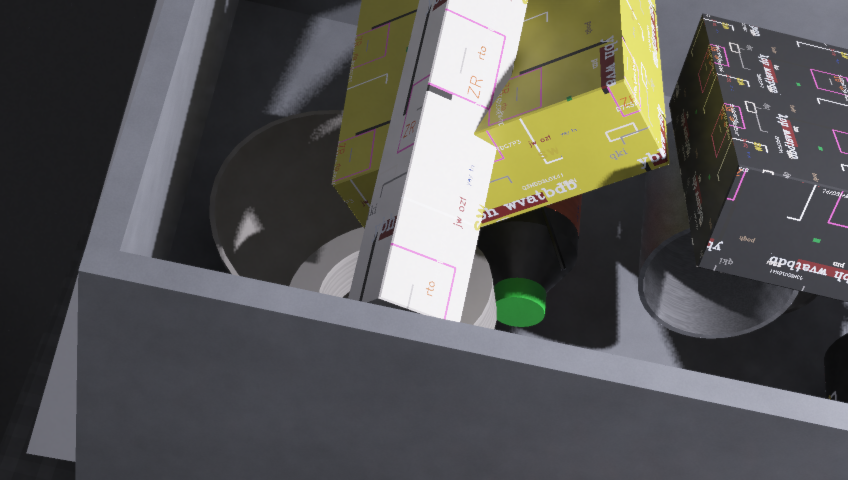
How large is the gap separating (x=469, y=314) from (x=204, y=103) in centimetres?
24.0

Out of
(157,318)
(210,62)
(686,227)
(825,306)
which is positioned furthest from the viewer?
(825,306)

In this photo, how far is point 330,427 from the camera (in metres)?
0.67

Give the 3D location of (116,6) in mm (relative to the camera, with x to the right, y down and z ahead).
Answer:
(-414, -314, 1948)

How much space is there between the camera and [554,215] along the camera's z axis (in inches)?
32.02

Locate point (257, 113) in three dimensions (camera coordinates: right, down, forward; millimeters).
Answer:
(-108, -82, 941)

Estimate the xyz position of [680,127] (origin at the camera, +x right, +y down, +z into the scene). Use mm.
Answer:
(144, -63, 811)

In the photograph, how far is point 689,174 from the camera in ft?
2.51

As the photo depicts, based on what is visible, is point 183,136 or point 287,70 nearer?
point 183,136

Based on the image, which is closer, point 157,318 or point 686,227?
point 157,318

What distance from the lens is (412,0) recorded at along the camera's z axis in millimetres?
825

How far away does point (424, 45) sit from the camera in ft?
2.37

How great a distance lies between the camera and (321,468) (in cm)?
70.4

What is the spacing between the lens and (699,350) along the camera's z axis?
0.90 metres

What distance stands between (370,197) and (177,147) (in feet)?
0.36

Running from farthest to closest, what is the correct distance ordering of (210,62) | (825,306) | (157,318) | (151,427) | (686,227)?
(825,306), (210,62), (686,227), (151,427), (157,318)

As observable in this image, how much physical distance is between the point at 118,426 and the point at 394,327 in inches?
6.64

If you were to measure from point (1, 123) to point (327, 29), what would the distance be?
0.92 meters

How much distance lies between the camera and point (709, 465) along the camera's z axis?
0.66m

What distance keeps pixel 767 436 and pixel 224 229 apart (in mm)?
356

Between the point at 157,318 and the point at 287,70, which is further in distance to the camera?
the point at 287,70

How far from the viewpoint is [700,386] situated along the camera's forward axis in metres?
0.62

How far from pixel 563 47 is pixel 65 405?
1.098ft
